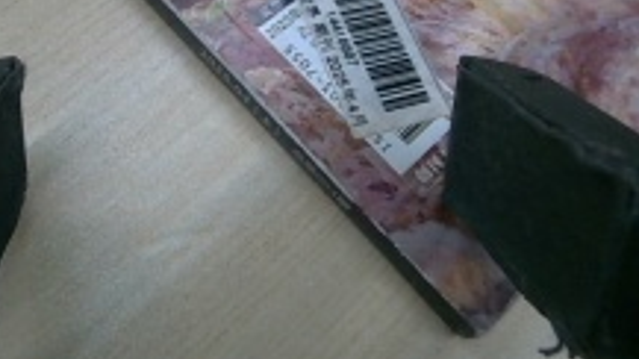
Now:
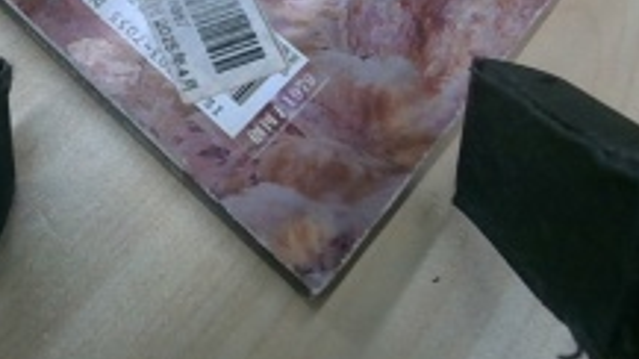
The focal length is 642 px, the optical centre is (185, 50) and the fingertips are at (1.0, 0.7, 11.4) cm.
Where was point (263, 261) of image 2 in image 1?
[421, 296]
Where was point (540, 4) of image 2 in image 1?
out of view
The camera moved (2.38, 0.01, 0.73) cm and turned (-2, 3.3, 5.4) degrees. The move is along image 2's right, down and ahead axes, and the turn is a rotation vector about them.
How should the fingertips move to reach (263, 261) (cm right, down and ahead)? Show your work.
In image 1: (421, 296)
Lens distortion: small
Corrected for the turn = (421, 296) rotated by (2, -3.3, -5.4) degrees = (398, 245)
Shift in x = 398 − 263 = 135 px
Pixels from centre = 398 − 185 = 213 px
Depth = (focal length × move right − pixels from centre × move ahead) ÷ shift = (642 × 2.38 − 213 × 0.73) ÷ 135 = (1527.96 − 155.49) ÷ 135 = 1372.47 ÷ 135 = 10.2 cm
Right of the camera = (x − centre x) × depth ÷ focal length = (263 − 185) × 10.2 ÷ 642 = 1.2 cm
Down from the camera = (y − centre y) × depth ÷ focal length = (261 − 50) × 10.2 ÷ 642 = 3.4 cm
Offset = (right, down, depth) − fingertips = (1.2, 3.4, 10.2) − (1.0, 0.7, 11.4) = (0.2, 2.7, -1.2) cm
Between the fingers? no
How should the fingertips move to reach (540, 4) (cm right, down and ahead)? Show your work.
In image 1: out of view, so can't triangulate
Depth by eye ≈ 11.9 cm
Right of the camera = (x − centre x) × depth ÷ focal length = (540 − 185) × 11.9 ÷ 642 = 6.6 cm
Down from the camera = (y − centre y) × depth ÷ focal length = (4 − 50) × 11.9 ÷ 642 = -0.9 cm
Offset = (right, down, depth) − fingertips = (6.6, -0.9, 11.9) − (1.0, 0.7, 11.4) = (5.6, -1.6, 0.5) cm
Between the fingers? no
